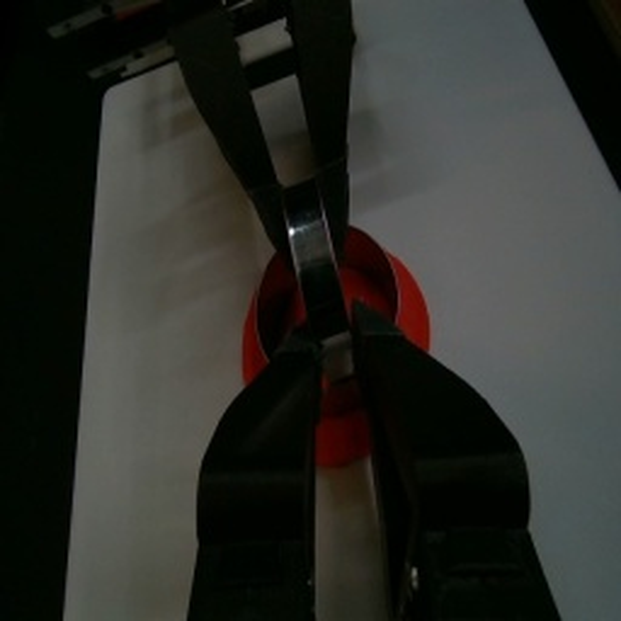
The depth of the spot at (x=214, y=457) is 0.08 m.
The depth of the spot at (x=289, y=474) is 0.07 m.
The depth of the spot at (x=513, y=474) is 0.07 m.
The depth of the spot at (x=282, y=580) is 0.07 m.
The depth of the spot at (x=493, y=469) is 0.07 m.
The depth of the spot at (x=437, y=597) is 0.06 m.
